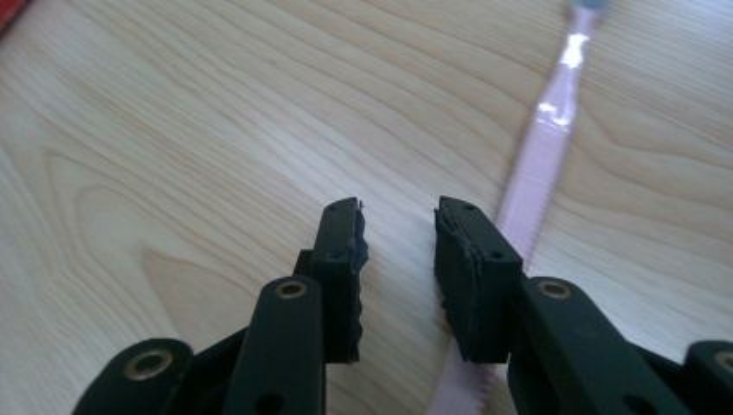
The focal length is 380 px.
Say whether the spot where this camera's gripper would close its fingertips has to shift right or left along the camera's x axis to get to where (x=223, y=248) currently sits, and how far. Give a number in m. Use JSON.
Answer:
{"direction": "left", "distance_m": 0.056}

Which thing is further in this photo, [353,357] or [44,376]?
[44,376]

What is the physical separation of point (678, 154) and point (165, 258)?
168mm

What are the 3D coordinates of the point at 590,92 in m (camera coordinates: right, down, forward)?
(0.077, -0.039, 0.128)

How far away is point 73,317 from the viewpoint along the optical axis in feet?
0.406

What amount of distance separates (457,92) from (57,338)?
0.158 meters

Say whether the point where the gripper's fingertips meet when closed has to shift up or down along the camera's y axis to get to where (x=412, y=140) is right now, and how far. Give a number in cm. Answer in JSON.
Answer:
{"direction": "up", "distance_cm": 3.0}

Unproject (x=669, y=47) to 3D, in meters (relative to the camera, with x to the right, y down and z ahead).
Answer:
(0.106, -0.056, 0.130)

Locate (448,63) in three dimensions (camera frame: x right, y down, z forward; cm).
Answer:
(3.1, -5.4, 14.1)

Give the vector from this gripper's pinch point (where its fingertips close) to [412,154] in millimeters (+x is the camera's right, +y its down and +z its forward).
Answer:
(7, -24, 16)

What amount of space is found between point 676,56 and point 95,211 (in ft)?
0.703

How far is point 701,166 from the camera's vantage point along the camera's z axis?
0.112 metres

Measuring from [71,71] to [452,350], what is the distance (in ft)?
0.660

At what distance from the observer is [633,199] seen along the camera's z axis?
11.1 cm

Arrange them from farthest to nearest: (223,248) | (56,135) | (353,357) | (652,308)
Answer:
1. (56,135)
2. (223,248)
3. (652,308)
4. (353,357)

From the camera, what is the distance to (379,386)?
0.336 feet

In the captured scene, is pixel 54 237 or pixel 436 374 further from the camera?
pixel 54 237

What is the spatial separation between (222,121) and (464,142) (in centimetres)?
9.2

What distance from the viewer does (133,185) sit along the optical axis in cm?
14.1

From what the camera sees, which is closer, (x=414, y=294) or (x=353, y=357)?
(x=353, y=357)

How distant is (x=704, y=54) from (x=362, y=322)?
0.145 metres

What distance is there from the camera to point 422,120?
13.3cm

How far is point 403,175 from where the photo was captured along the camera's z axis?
0.413 ft

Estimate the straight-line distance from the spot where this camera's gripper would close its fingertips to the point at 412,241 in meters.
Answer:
0.008

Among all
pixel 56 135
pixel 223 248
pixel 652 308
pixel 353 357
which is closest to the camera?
pixel 353 357

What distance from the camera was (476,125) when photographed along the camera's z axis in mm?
129

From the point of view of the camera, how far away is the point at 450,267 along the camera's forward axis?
0.275 ft
